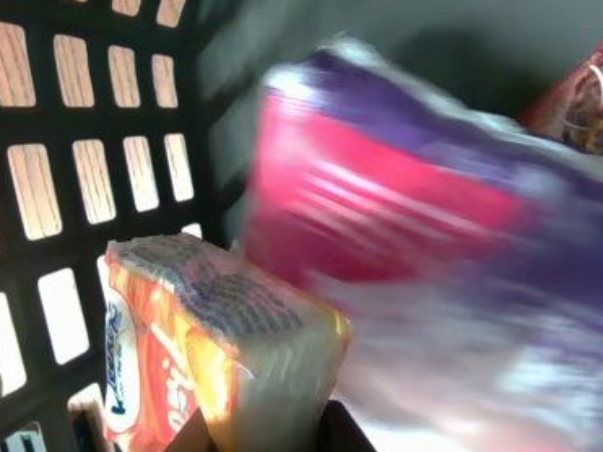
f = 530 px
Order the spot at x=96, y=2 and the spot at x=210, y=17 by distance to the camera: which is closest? The spot at x=96, y=2
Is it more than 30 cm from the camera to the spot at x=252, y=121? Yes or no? No
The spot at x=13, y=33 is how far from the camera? ~13.5 cm
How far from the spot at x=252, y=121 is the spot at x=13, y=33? ~9.4 cm
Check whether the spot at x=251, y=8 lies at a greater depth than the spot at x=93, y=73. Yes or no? Yes
